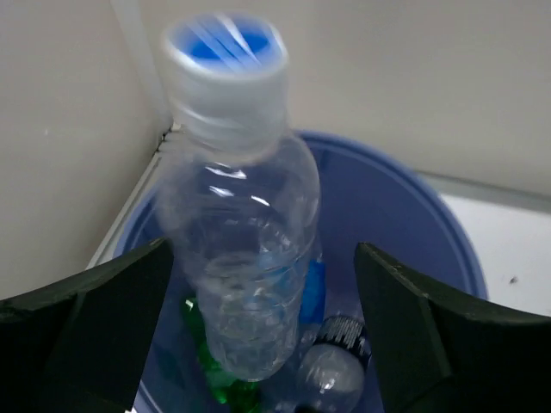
Depth check: which is nearer the camera, the spot at [388, 383] or the spot at [13, 248]?
The spot at [388, 383].
Depth check: which is nearer the camera, the spot at [477, 141] or the spot at [321, 144]?
The spot at [321, 144].
Depth check: which is nearer the camera, the spot at [324, 258] or the spot at [430, 335]?
The spot at [430, 335].
Compute the depth of the spot at [8, 255] in camera coordinates.
Approximately 40 cm.
how far between the spot at [324, 258] and the spot at [321, 144]
Approximately 15 cm.
Estimate how far the spot at [430, 335] lies from the spot at [388, 383] in the physical scene.
Approximately 4 cm.
Could you tell me how far apart the spot at [8, 255] and the spot at [477, 141] really are?
Approximately 70 cm.
